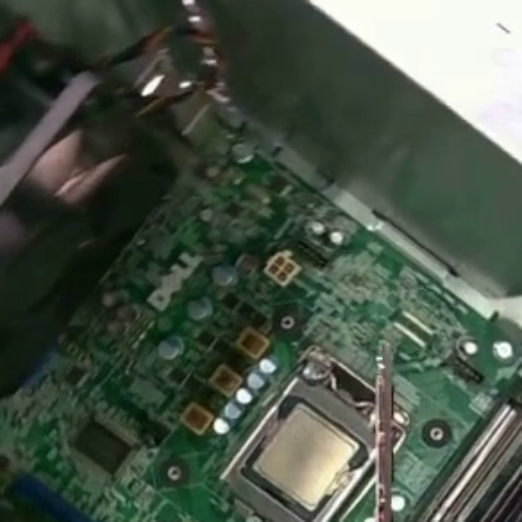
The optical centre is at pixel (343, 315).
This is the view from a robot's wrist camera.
- Estimate the offset from the camera to the CPU socket in inches, expressed along x forward, y left, z up.
= (11.0, 0.7, -2.4)
